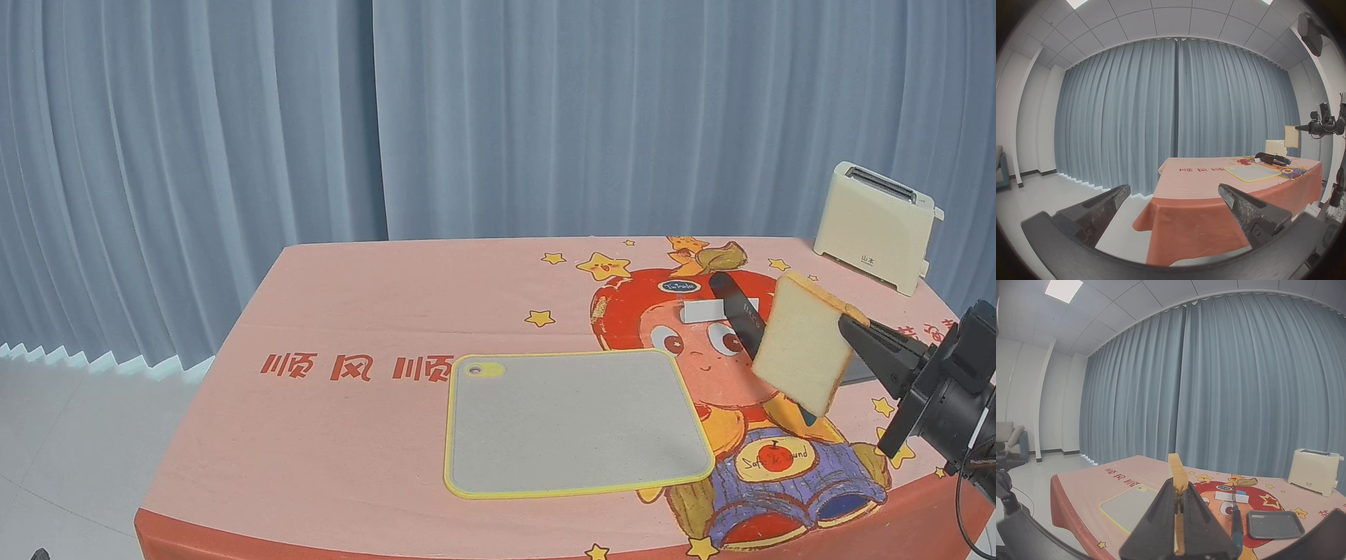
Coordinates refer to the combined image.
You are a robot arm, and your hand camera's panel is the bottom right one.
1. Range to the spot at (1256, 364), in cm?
~85.5 cm
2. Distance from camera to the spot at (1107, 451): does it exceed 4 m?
no
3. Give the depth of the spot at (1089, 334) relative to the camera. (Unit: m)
~1.940 m
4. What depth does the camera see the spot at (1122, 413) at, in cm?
~170.8 cm
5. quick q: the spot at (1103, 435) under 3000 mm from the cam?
yes
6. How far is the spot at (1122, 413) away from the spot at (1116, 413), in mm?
~147 mm
